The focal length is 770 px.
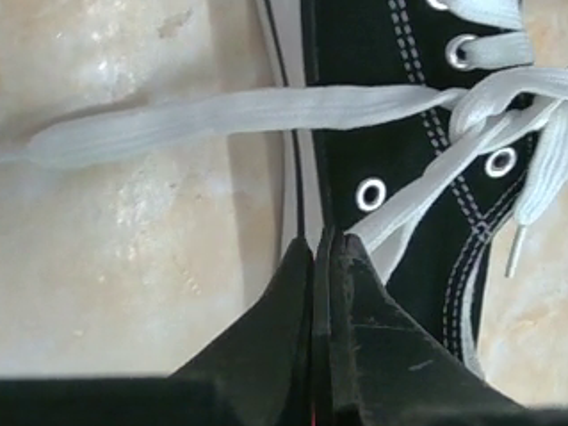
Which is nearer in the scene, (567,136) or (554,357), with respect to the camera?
(567,136)

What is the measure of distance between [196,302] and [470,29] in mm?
102

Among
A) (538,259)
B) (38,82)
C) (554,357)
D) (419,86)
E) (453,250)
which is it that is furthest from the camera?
(554,357)

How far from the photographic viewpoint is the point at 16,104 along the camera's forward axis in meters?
0.169

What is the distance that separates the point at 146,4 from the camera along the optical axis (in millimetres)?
180

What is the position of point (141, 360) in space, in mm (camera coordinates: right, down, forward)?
(-37, 38, 208)

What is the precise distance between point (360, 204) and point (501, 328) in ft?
0.458

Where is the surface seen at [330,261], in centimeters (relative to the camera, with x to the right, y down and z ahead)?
(0.8, 0.8, 13.1)

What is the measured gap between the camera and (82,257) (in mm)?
189

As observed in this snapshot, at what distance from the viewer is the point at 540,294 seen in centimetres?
31.8

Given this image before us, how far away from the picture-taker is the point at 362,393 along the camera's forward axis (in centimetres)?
7.8

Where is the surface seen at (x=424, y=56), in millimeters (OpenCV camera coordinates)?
(35, -39, 188)

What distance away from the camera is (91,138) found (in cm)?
18.1

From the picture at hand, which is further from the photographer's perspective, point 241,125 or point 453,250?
point 453,250

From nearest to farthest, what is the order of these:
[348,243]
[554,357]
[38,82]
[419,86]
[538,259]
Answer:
[348,243] → [38,82] → [419,86] → [538,259] → [554,357]

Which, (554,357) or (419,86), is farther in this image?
(554,357)

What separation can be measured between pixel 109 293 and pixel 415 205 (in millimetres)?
80

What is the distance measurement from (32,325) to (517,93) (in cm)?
13.1

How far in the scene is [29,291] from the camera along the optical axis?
7.22 inches

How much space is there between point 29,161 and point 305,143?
66 mm

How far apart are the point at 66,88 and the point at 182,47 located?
0.100 ft

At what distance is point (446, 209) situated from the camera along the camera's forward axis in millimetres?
208

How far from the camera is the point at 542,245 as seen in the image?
310 mm
